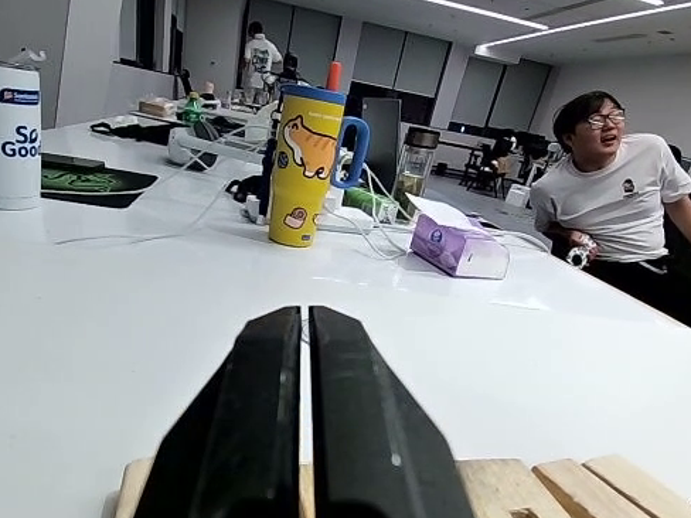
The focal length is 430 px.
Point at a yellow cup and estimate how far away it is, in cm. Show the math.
Position in the image: (313, 121)
Edge pixels: (308, 245), (328, 91)
Span in the image = √((328 − 308)² + (245 − 91)²) = 155 px
True span ≈ 20.1 cm
Distance from the camera = focal length × true span ÷ span in the image = 430 × 20.1 ÷ 155 = 55.8 cm
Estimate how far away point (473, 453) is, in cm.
26.9
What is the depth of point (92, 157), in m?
0.910
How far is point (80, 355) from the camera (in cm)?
28.7
